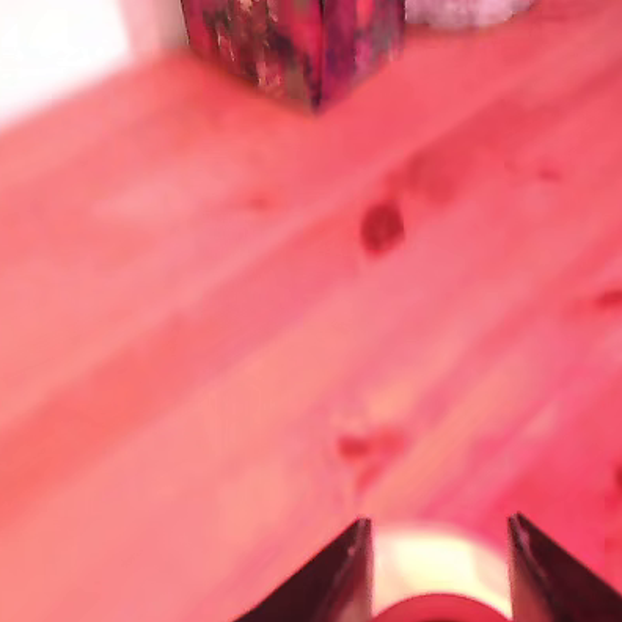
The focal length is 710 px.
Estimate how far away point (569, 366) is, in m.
0.367
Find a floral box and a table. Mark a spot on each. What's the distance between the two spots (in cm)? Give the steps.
Floral box: at (296, 36), depth ≈ 44.1 cm
Table: at (608, 313), depth ≈ 38.7 cm
Difference across the image ≈ 25.1 cm
Depth difference = 44.1 − 38.7 = 5.4 cm
Distance = √(difference across the image² + depth difference²) = √(25.1² + 5.4²) = 25.7 cm
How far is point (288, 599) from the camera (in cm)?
9.6
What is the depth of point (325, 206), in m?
0.425
